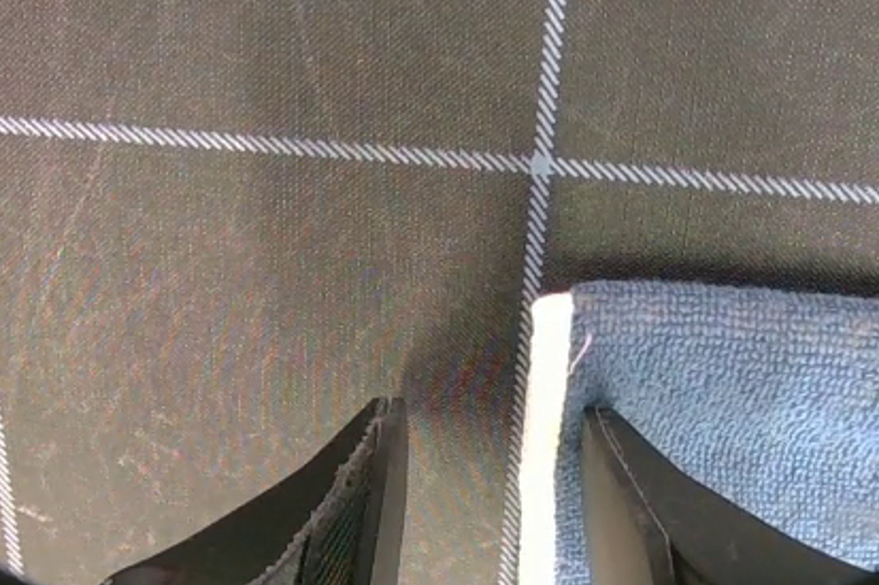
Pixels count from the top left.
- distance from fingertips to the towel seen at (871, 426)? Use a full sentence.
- Measured at the fingertips, my distance to the towel is 66 mm.
